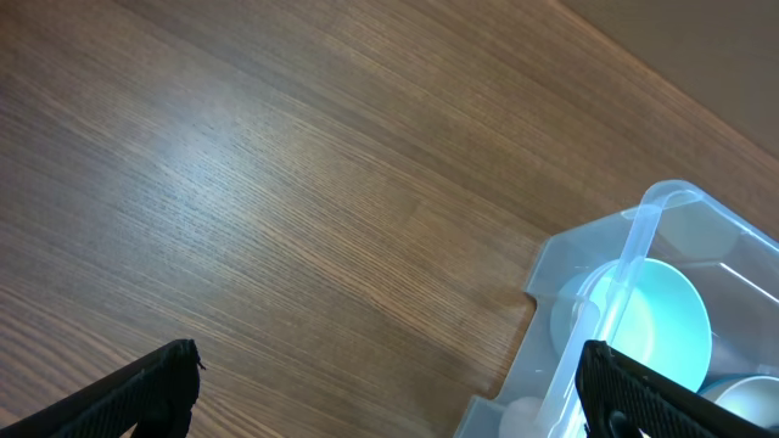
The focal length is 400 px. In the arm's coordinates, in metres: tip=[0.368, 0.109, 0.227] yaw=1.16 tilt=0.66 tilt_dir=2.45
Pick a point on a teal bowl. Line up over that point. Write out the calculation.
Teal bowl: pixel (663, 318)
Where the gripper would land: (328, 310)
Error right in the picture ≈ 0.291 m
Error up in the picture ≈ -0.007 m
Picture right, in the arm's axes = (cos(yaw), sin(yaw)) = (cos(1.16), sin(1.16)) = (0.399, 0.917)
Picture up, in the arm's axes = (-sin(yaw), cos(yaw)) = (-0.917, 0.399)
Move = error right * picture right + error up * picture up = 0.291 * (0.399, 0.917) + (-0.007) * (-0.917, 0.399) = (0.123, 0.264) m
Target = tip + move = (0.368, 0.109) + (0.123, 0.264) = (0.491, 0.373) m
Length of the move = sqrt(0.123^2 + 0.264^2) = 0.291 m
Lined up before the move (within 0.02 m)? 0.291 >= 0.02, so no
